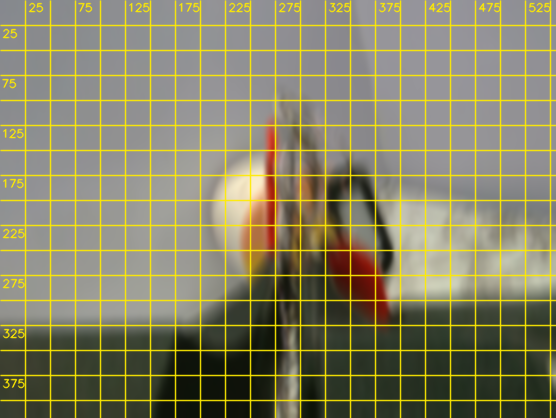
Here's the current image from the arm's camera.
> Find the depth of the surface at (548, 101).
Roughly 24.3 inches
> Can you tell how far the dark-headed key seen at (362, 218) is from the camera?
Roughly 5.4 inches
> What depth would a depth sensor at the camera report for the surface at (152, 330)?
Roughly 1.3 inches
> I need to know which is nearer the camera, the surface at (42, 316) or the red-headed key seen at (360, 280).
The red-headed key seen at (360, 280)
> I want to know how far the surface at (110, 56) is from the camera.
Roughly 22.6 inches
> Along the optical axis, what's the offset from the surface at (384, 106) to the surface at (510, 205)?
Roughly -5.8 inches
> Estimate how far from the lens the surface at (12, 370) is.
Roughly 1.3 inches
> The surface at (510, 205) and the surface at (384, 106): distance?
Roughly 14.6 inches
